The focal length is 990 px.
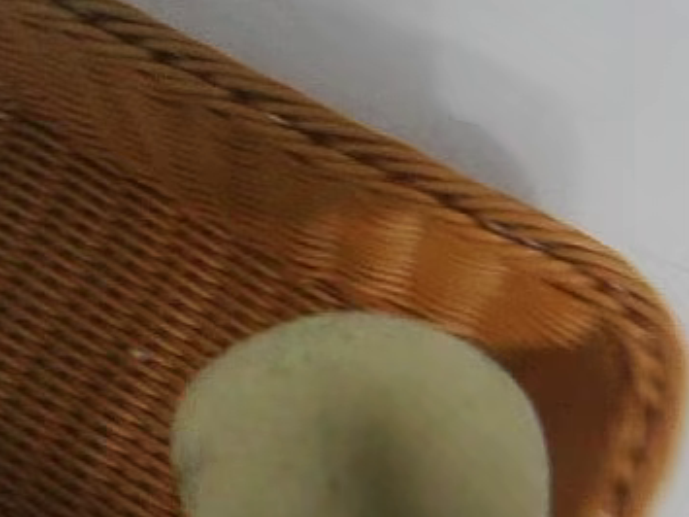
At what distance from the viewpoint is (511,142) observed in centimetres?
36.7

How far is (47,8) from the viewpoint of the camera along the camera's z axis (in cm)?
27.5

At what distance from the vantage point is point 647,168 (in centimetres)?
36.4

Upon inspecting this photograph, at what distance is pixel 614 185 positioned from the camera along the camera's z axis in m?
0.363

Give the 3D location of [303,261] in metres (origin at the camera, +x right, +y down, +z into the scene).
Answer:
(-0.014, 0.001, 0.340)

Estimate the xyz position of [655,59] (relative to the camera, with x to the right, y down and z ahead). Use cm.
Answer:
(11.6, -7.4, 37.6)

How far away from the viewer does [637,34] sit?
1.243ft

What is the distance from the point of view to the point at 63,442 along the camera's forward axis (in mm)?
333

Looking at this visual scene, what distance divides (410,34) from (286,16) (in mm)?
47

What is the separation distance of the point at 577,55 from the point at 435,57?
0.053 m

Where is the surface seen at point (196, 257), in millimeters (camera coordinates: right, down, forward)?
(-51, 0, 348)

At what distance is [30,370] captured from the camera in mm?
340

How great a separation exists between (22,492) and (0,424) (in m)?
0.024

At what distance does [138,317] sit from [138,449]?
0.045 meters

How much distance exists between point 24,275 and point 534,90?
0.640 ft

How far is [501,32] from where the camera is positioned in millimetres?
379

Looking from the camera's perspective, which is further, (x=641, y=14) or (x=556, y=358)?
(x=641, y=14)

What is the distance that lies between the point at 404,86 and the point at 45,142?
13.0 centimetres

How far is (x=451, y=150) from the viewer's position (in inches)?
14.30
